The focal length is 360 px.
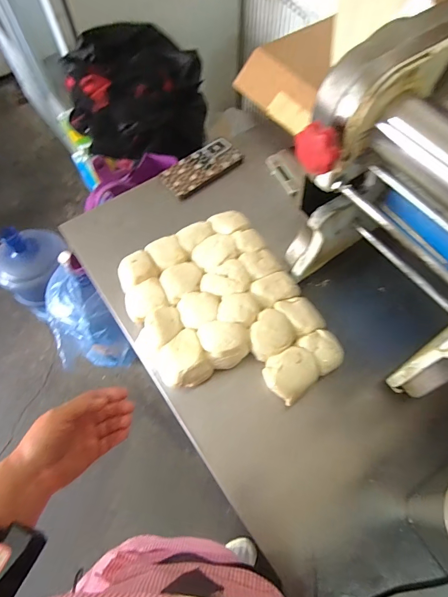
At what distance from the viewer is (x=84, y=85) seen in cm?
89.4

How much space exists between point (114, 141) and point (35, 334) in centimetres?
89.7

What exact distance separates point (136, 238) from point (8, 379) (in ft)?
3.348

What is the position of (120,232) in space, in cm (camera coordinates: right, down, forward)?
(-20.6, -13.0, 72.0)

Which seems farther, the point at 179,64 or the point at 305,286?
the point at 179,64

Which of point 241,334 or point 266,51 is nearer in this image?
point 241,334

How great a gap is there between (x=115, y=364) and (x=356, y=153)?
1.168 m

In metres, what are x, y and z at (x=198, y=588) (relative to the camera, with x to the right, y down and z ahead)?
(-0.023, 0.255, 0.312)

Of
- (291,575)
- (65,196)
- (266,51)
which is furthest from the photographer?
(65,196)

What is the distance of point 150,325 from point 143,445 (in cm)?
86.5

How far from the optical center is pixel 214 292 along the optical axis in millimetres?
567

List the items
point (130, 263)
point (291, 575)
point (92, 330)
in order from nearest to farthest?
point (291, 575), point (130, 263), point (92, 330)

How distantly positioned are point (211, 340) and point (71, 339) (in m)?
0.869

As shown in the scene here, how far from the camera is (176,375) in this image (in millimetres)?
514

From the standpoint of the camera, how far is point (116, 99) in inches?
35.38

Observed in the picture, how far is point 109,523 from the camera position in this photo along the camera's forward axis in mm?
1156

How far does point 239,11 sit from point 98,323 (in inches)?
41.57

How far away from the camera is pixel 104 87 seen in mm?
900

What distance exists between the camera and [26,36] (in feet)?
4.541

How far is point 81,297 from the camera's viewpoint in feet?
3.471

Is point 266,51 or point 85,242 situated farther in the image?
point 266,51

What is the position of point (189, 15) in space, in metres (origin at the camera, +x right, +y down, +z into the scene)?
(-0.096, -0.786, 1.023)

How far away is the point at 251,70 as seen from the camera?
793 mm
